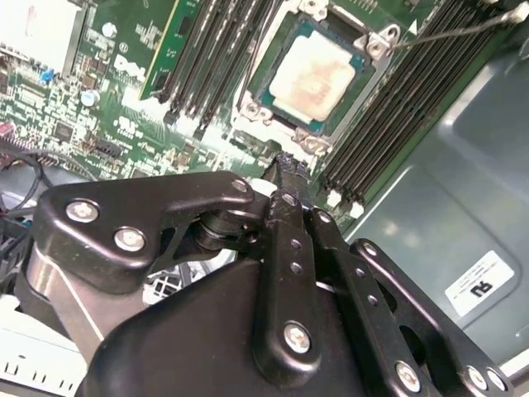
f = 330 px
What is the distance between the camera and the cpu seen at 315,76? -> Approximately 20.1 centimetres
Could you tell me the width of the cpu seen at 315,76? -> Approximately 4.3 centimetres
